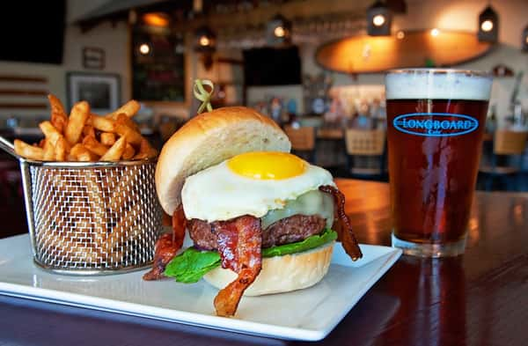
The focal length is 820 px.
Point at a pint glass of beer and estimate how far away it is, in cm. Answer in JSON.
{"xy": [433, 155], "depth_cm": 63.0}
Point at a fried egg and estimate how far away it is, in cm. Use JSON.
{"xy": [250, 185], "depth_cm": 54.1}
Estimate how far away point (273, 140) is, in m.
0.61
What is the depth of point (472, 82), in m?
0.63
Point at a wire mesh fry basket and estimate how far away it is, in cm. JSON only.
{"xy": [91, 215], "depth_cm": 60.2}
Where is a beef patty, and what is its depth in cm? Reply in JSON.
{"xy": [269, 235], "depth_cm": 56.0}
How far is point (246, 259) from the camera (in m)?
0.53
